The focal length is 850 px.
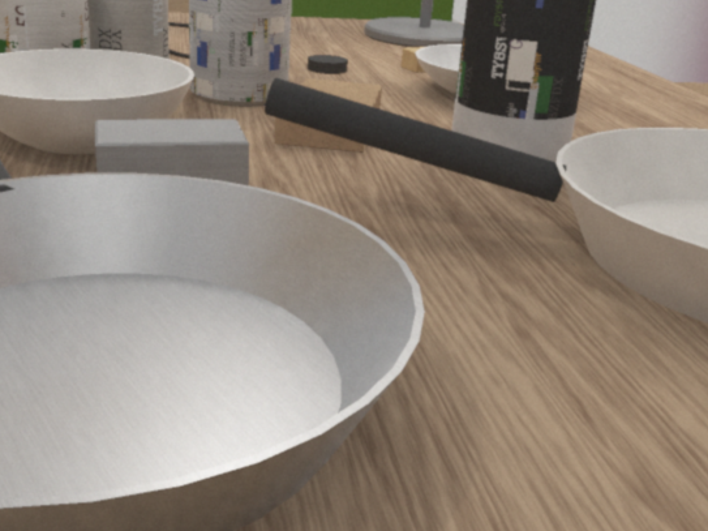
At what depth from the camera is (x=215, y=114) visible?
2.268 feet

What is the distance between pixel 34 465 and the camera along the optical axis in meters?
0.27

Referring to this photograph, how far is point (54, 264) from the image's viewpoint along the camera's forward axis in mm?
396

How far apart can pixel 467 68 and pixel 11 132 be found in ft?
1.01

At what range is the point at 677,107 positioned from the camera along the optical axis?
32.50 inches

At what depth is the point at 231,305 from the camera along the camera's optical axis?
382 mm

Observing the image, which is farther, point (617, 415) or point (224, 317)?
point (224, 317)

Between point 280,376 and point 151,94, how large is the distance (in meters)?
0.28

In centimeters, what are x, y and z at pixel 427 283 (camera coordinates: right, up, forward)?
(3.7, -0.9, 42.6)

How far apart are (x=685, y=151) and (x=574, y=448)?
12.70 inches

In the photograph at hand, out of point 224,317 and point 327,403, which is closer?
point 327,403

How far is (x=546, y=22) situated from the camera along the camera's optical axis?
55.5 cm

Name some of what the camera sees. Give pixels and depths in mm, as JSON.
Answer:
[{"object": "bowl", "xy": [73, 81], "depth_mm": 650}, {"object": "cap", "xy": [327, 64], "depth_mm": 854}, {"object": "jar", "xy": [33, 3], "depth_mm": 656}]

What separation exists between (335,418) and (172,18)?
96.6 centimetres

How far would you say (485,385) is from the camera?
1.126 feet

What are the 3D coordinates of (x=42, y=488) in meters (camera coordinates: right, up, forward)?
(-0.097, -0.069, 0.264)

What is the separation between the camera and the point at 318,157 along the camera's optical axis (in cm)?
60.4
